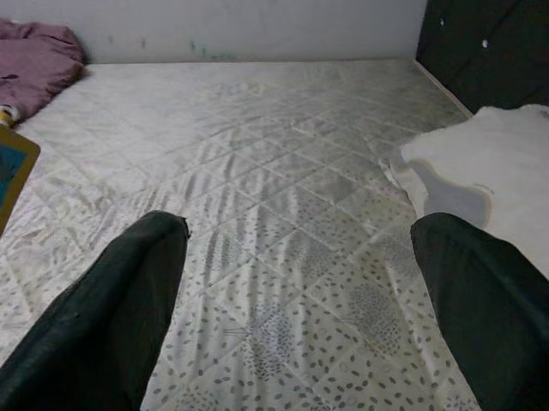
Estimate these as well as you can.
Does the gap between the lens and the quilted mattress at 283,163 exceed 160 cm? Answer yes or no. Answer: no
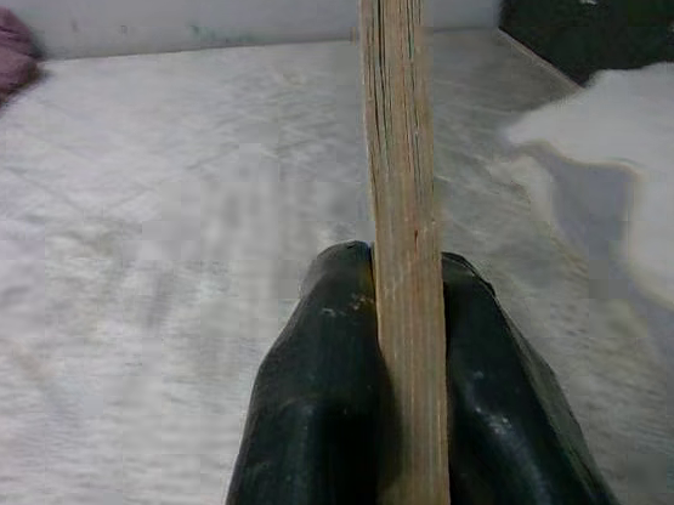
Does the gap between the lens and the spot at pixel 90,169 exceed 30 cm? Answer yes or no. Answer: yes
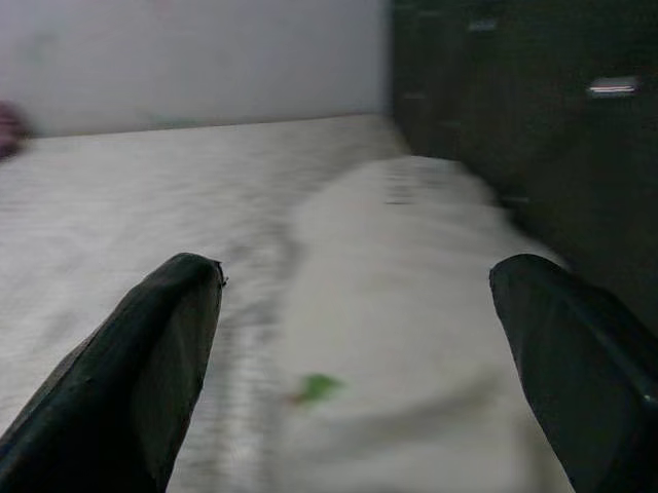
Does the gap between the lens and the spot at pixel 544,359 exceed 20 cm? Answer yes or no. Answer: no
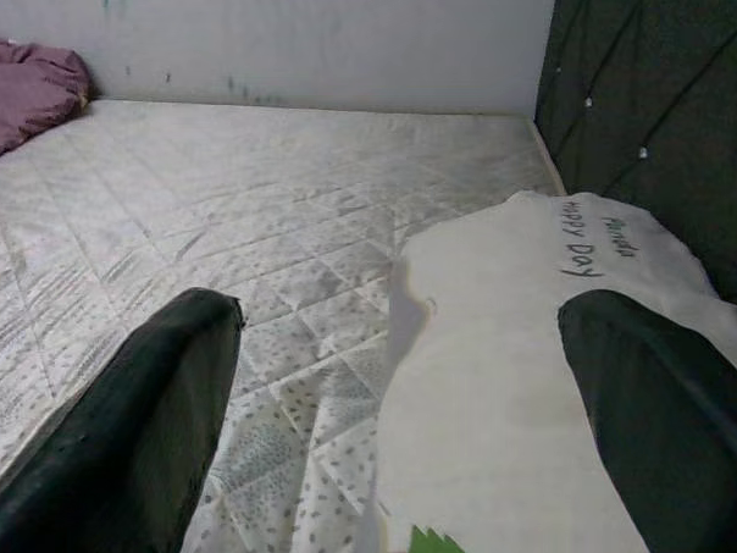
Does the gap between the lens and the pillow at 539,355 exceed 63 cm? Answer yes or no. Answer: no
